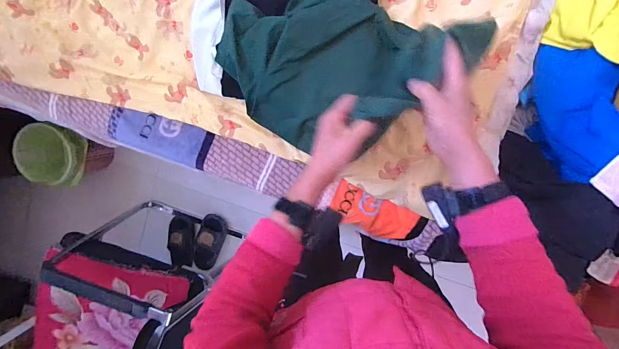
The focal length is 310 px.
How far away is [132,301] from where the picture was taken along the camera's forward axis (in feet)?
2.721

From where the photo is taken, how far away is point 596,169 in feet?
1.916

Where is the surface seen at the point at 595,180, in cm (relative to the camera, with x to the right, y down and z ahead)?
(53.1, 1.2, 56.8)

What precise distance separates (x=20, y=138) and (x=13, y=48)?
521 millimetres

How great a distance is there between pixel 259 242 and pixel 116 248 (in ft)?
3.019

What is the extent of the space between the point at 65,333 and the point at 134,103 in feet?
2.706

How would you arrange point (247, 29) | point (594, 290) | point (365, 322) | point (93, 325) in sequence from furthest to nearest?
1. point (594, 290)
2. point (93, 325)
3. point (247, 29)
4. point (365, 322)

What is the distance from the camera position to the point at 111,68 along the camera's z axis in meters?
0.809

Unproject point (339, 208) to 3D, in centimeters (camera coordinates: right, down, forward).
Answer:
(7.9, 8.8, 80.2)

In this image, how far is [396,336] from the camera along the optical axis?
281 mm

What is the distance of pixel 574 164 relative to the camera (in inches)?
24.36

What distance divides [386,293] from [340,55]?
48.5 centimetres

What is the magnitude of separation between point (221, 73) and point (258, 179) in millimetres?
280

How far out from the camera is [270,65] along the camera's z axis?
667 mm

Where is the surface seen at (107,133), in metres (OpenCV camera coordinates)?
(-0.562, -0.114, 0.850)

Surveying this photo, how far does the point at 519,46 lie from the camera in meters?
0.628

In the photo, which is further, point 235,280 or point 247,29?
point 247,29

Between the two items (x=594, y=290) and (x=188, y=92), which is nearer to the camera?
(x=188, y=92)

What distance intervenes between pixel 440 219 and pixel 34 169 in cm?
140.2

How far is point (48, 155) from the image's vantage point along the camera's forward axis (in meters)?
1.138

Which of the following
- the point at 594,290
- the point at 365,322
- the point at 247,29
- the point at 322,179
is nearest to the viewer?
the point at 365,322

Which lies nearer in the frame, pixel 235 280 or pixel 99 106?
pixel 235 280

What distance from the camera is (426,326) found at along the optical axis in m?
0.301
